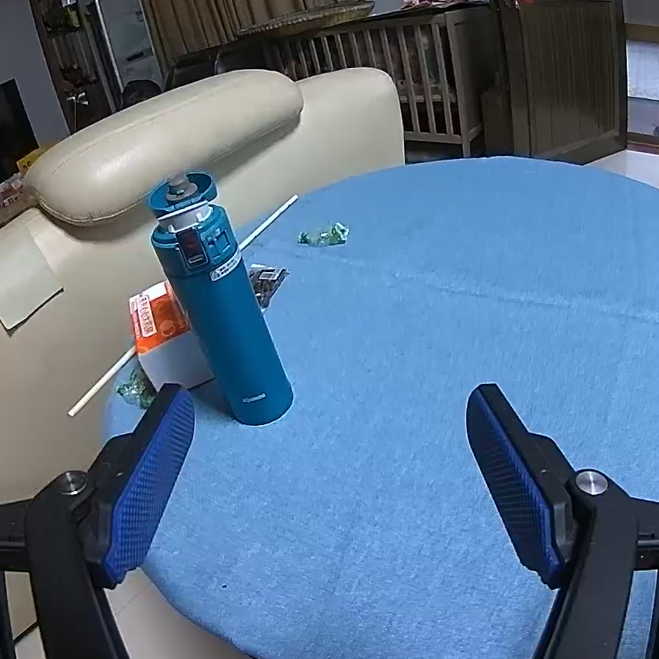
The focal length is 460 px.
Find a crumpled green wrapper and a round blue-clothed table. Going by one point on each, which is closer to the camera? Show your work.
Crumpled green wrapper: pixel (322, 235), depth ≈ 70.6 cm
Round blue-clothed table: pixel (553, 357), depth ≈ 41.3 cm
Comparison: 41.3 < 70.6
Closer: round blue-clothed table
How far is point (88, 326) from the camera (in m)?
0.624
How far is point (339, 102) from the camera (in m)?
0.972
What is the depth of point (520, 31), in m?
1.637
